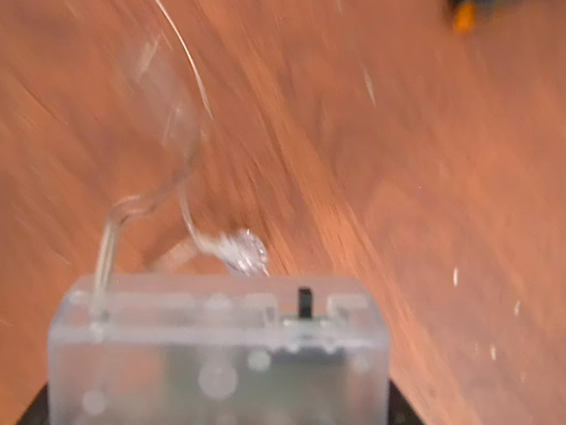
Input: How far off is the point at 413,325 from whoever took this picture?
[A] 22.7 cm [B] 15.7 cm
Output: [A]
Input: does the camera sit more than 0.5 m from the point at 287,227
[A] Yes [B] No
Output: [B]
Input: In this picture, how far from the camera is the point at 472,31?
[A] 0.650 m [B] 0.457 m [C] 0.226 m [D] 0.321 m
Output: [C]
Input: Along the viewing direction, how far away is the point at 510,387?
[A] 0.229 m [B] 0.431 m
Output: [A]
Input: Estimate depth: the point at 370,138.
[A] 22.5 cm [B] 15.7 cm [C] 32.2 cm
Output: [A]
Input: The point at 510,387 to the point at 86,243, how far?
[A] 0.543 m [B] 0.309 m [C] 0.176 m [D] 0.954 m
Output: [C]
